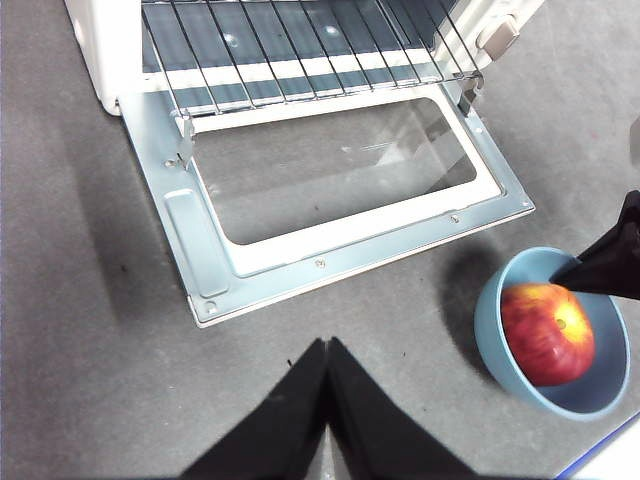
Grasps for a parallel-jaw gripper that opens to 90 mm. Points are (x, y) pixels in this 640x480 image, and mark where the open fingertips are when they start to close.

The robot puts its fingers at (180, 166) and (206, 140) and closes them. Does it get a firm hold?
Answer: Yes

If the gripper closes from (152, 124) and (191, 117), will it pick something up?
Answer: No

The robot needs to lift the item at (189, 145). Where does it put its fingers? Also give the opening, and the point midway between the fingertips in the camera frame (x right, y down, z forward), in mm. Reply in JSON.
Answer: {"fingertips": [[165, 155], [210, 146]], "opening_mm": 30, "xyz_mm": [-90, -59, 295]}

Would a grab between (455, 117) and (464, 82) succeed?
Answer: Yes

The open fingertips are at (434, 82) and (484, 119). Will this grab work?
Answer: Yes

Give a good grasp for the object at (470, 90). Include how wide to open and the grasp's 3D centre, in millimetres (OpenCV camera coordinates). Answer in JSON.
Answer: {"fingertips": [[446, 84], [480, 112]], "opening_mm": 40, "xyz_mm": [123, -128, 411]}

